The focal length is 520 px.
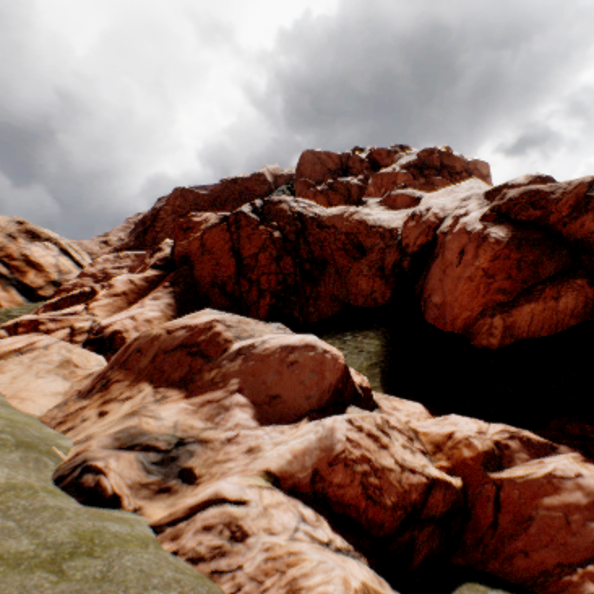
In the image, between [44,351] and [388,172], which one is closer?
[44,351]

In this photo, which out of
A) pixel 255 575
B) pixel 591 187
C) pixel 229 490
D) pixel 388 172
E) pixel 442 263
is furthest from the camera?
pixel 388 172

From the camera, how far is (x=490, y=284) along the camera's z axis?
28270 millimetres

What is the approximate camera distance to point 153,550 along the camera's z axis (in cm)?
1217

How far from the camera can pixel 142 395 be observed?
20.3 m

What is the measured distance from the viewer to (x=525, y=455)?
1861cm

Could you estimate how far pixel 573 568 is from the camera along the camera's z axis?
1506 cm

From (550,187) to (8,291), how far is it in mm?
50698

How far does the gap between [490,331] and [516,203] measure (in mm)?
7992

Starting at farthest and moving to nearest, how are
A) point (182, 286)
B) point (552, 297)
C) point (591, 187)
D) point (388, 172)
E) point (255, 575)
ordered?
point (388, 172), point (182, 286), point (591, 187), point (552, 297), point (255, 575)

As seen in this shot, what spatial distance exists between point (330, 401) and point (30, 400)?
1381 cm

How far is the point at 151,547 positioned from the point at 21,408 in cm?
1355

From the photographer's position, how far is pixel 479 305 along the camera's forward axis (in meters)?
28.8

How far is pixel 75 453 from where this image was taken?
16576 mm

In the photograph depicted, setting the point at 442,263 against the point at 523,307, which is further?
the point at 442,263

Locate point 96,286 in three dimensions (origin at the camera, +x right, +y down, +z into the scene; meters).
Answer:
(-15.68, -1.00, 44.26)

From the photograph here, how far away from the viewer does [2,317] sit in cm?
5091

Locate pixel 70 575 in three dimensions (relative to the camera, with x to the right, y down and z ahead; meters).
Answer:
(-4.00, 5.02, 10.36)

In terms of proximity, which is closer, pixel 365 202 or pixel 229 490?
pixel 229 490

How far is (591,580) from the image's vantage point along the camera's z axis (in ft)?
48.1

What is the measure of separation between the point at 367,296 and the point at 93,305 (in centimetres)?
2048

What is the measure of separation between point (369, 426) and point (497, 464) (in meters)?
5.52

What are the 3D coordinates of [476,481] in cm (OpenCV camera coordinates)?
(628, 633, 1760)
